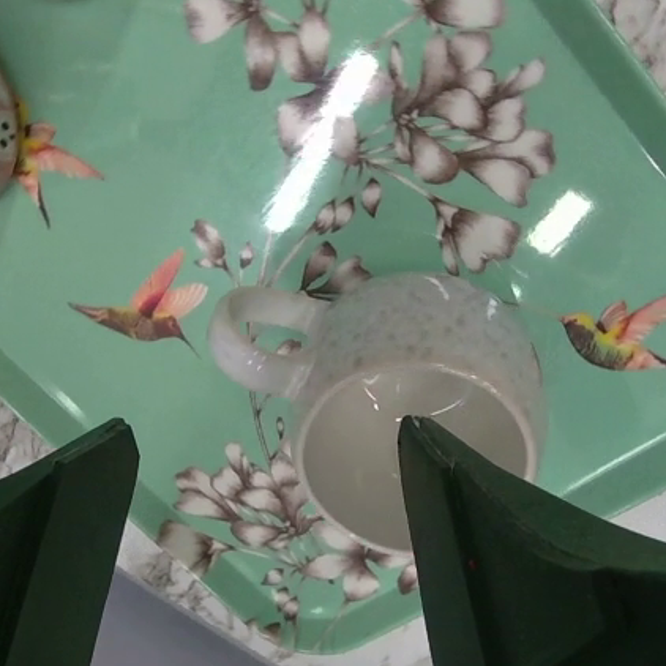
Operator: Which is closer to the gripper's fingertips, the floral tray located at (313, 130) or the speckled cream ceramic mug located at (428, 346)? Use a full sentence.
Robot: Given the floral tray and the speckled cream ceramic mug located at (428, 346), the closer one to the gripper is the speckled cream ceramic mug.
